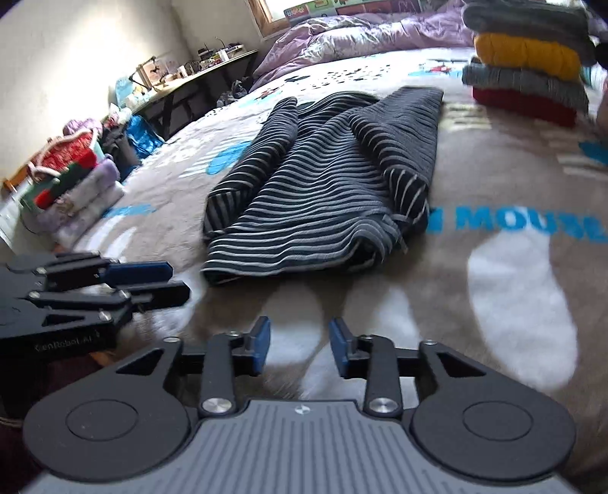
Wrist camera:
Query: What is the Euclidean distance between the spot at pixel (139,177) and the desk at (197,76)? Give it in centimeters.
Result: It's about 110.1 cm.
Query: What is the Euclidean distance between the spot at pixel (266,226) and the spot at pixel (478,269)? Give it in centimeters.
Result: It's about 18.1 cm.
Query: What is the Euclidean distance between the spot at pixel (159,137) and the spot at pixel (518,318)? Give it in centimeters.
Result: It's about 173.4 cm.
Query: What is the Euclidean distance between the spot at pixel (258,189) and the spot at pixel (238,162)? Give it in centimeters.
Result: It's about 5.9 cm.
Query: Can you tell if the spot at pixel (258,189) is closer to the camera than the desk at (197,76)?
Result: yep
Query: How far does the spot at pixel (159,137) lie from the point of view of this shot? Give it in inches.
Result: It's 54.9 in away.
